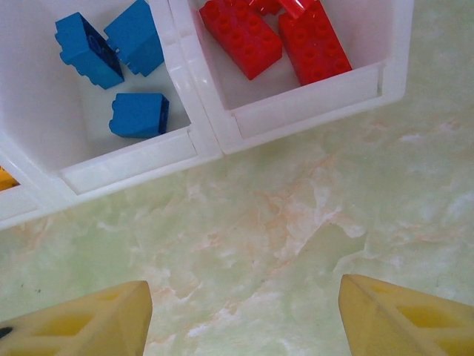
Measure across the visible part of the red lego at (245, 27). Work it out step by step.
True size ~ 3.3 cm
Edges: (223, 47), (259, 17)
Apparent size = sqrt((259 - 223)**2 + (47 - 17)**2) = 47 px
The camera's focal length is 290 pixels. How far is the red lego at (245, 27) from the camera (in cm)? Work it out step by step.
Depth = focal length * true size / apparent size = 290 * 3.3 / 47 = 20.4 cm
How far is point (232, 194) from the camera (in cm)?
21.7
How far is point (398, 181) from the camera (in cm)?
20.0
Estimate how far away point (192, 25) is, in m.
0.153
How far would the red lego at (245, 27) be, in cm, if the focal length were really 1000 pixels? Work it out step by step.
Depth = focal length * true size / apparent size = 1000 * 3.3 / 47 = 70.2 cm
